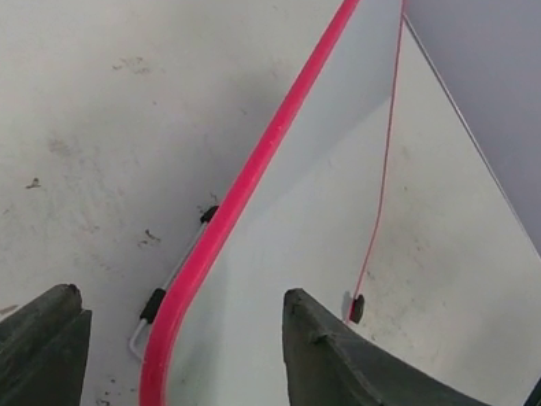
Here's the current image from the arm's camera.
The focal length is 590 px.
> how much further is the spot at <474, 232> than the spot at <236, 74> from the cam
Round it.
approximately 0.19 meters
> does the spot at <247, 32> sit further than 0.3 meters away from the lens
Answer yes or no.
yes
> The spot at <73, 380> further away than the spot at <451, 344>? Answer yes or no.
no
> Is the spot at <237, 339> or is the spot at <69, 13> the farther one from the camera?
the spot at <69, 13>
> Estimate, in the real 3D scene, the distance from the spot at <247, 32> to the spot at <474, 232>. Round it.
approximately 0.39 meters
